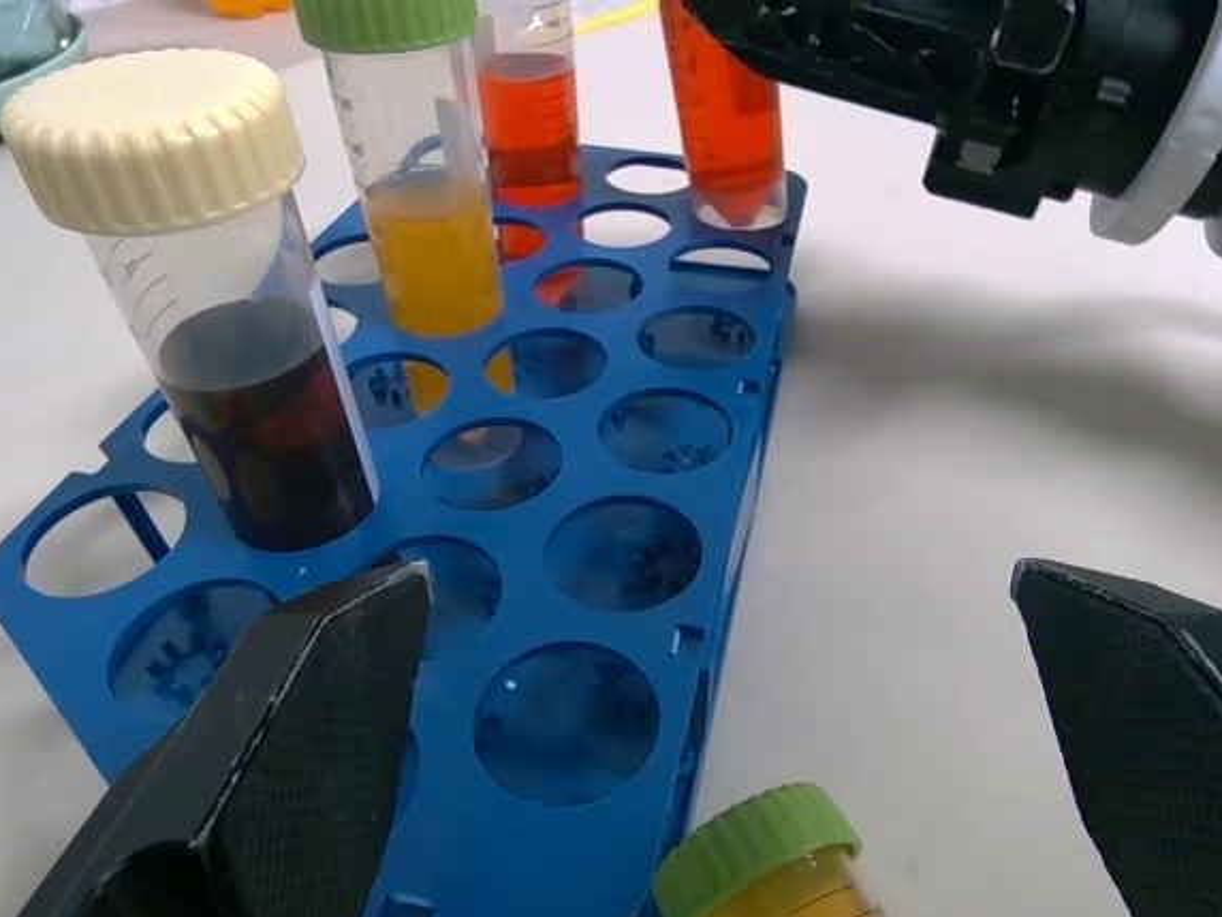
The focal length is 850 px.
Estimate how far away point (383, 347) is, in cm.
21.0
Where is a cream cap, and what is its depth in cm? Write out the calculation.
Position in the image: (171, 140)
Opposite edges: (24, 174), (287, 108)
Span in pixels = sqrt((287 - 24)**2 + (174 - 108)**2) = 271 px
Actual span ~ 3.5 cm
Depth = focal length * actual span / span in pixels = 850 * 3.5 / 271 = 11.0 cm
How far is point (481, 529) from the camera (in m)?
0.16
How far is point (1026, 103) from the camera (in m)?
0.19
